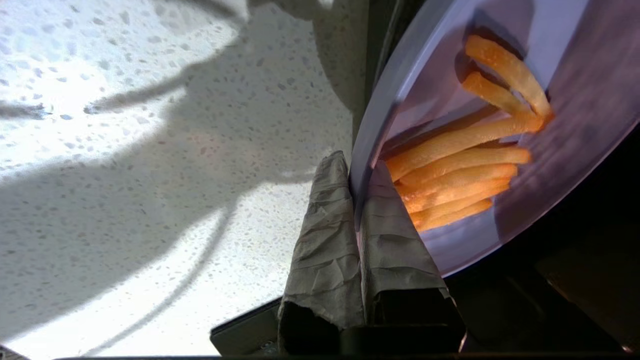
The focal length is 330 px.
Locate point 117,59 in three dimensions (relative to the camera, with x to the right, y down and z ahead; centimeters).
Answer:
(-9.0, -5.5, 14.3)

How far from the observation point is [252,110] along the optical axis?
0.187 metres

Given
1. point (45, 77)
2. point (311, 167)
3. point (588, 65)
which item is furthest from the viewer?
point (311, 167)

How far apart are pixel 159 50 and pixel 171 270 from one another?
15.6 cm

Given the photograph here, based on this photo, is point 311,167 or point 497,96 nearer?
point 497,96

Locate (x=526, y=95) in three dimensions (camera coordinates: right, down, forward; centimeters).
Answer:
(9.8, -4.2, 15.6)

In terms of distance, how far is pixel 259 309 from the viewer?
1.022 feet

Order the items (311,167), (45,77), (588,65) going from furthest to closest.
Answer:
1. (311,167)
2. (588,65)
3. (45,77)

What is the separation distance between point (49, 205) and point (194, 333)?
0.587 feet

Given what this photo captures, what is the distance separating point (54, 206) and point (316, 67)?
0.518ft

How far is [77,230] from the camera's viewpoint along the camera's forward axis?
0.184 m

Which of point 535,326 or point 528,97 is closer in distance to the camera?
point 528,97

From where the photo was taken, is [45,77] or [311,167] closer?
[45,77]

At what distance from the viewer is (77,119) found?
0.150 meters

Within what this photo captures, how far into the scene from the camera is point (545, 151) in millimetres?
204

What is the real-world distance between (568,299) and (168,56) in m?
0.281

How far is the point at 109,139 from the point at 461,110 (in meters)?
0.173

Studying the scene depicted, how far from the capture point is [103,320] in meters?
0.236

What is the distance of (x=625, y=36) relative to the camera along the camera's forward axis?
16.2cm

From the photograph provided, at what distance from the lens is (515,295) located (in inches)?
8.77

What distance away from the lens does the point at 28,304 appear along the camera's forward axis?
7.83 inches

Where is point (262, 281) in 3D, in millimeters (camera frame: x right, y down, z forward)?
(-52, 87, 291)

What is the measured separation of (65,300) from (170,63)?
0.565 feet
